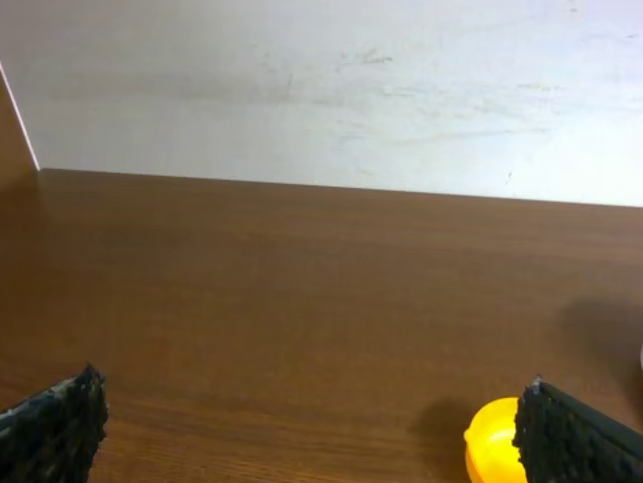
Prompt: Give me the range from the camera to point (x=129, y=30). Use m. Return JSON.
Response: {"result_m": 0.571}

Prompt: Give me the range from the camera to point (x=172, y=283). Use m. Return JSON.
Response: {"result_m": 0.424}

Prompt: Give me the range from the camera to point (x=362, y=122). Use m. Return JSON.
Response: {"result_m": 0.582}

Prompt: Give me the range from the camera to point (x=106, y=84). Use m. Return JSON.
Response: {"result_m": 0.610}

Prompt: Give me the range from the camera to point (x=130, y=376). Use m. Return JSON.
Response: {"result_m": 0.322}

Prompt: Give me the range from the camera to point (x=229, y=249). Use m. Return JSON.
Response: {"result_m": 0.480}

